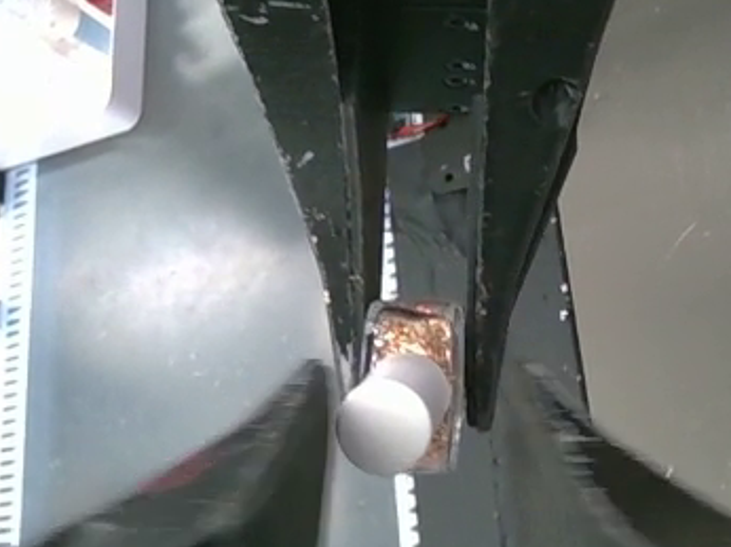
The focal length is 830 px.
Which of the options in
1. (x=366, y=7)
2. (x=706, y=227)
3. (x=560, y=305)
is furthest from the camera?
(x=560, y=305)

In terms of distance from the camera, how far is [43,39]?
0.74m

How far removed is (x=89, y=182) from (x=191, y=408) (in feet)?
0.78

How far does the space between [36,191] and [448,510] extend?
486mm

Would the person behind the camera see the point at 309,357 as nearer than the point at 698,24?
No

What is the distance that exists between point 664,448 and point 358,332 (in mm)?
332

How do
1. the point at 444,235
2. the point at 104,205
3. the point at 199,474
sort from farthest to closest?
the point at 104,205 → the point at 444,235 → the point at 199,474

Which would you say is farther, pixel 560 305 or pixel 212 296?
pixel 212 296

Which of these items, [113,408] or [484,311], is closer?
[484,311]

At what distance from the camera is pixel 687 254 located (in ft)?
1.53

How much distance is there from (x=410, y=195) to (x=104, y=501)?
33.0 centimetres

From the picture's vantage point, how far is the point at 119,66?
70.2 cm

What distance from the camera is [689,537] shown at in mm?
72

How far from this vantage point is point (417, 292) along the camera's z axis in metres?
0.54

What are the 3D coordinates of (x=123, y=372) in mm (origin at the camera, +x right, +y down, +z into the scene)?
(-186, 77, 664)

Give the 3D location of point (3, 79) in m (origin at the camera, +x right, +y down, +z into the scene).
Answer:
(-0.323, -0.175, 0.769)

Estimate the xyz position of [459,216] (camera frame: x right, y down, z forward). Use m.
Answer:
(0.062, -0.037, 0.540)

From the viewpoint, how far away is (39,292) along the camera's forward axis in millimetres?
734

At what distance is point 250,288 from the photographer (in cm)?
62.0

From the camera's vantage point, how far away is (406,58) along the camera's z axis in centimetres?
18.1

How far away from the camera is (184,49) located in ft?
2.35

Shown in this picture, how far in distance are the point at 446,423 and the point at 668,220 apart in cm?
36.2

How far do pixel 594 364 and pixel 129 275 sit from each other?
386mm
